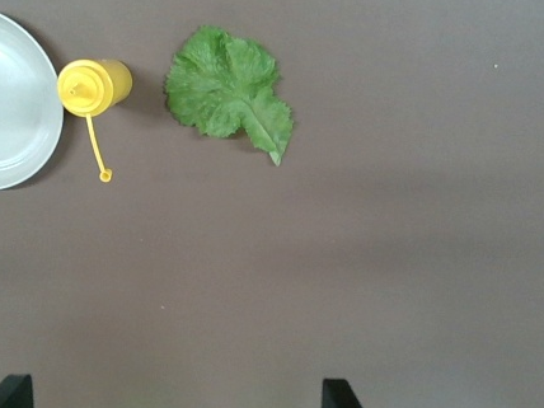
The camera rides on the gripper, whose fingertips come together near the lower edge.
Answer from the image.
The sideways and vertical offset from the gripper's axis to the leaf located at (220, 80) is 0.022 meters right and 0.157 meters up.
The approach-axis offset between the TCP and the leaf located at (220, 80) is 0.395 meters.
